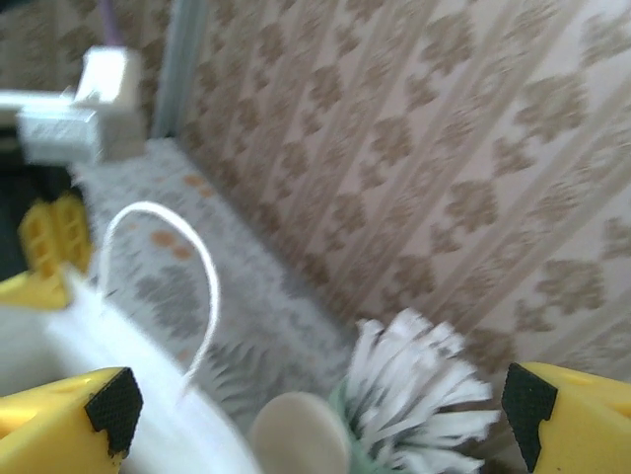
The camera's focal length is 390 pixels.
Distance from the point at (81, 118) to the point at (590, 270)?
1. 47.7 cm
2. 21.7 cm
1. 47.7 cm
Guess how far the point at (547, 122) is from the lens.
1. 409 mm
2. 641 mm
1. 409 mm
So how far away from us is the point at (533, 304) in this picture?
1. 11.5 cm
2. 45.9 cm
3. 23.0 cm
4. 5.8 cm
2. 45.9 cm
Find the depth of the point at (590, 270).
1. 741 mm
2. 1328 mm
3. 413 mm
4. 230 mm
3. 413 mm
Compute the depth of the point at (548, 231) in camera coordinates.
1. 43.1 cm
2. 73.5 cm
1. 43.1 cm
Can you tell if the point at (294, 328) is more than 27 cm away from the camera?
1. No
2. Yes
2. Yes
